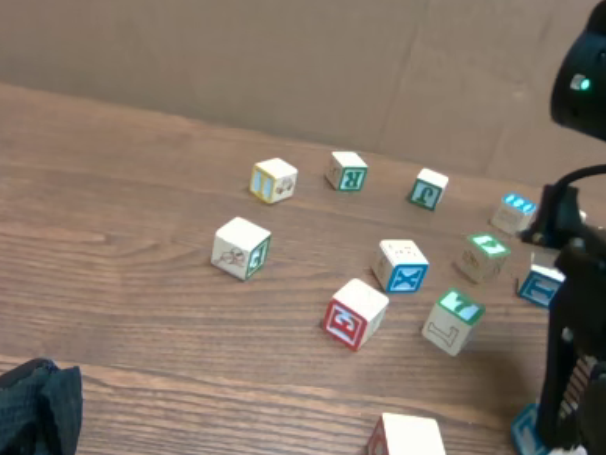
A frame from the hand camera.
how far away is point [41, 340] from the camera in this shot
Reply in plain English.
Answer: The camera is 29.3 centimetres from point [41, 340].
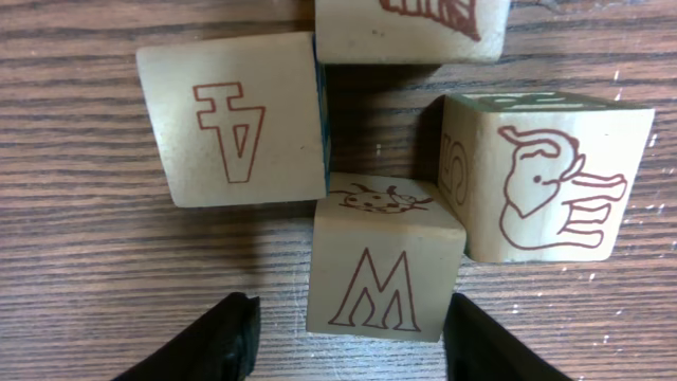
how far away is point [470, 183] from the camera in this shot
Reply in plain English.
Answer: The camera is 6.7 centimetres from point [470, 183].
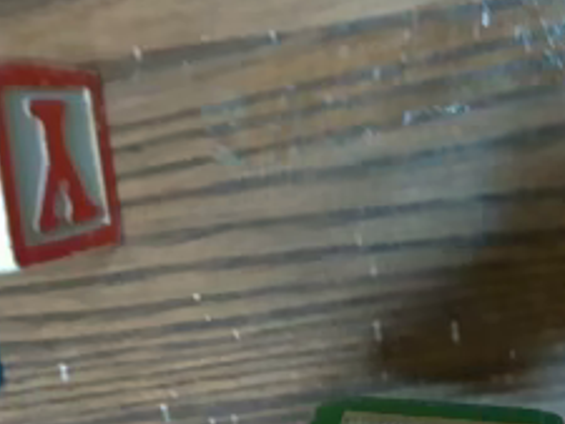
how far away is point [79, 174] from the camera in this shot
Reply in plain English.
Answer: The camera is 13.6 centimetres from point [79, 174].
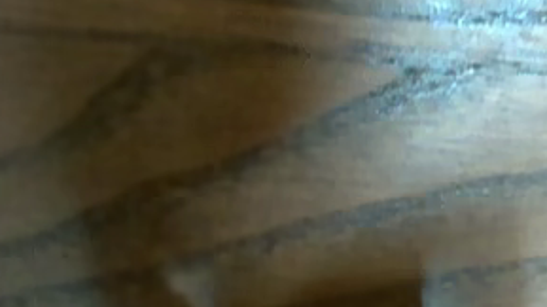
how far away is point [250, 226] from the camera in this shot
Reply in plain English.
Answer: The camera is 8.9 centimetres from point [250, 226].
